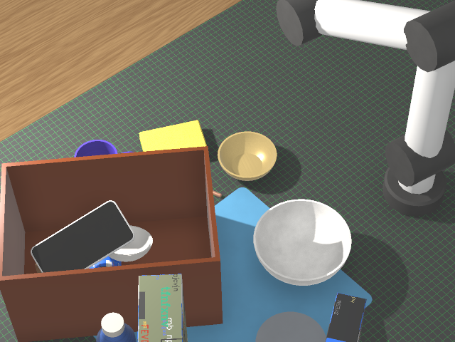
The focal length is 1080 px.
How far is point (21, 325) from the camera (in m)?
1.538
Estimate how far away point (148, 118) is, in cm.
183.4
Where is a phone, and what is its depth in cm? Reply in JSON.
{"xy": [84, 241], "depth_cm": 155.7}
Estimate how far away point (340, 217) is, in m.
1.633
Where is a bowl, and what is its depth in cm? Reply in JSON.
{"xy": [247, 155], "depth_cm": 177.7}
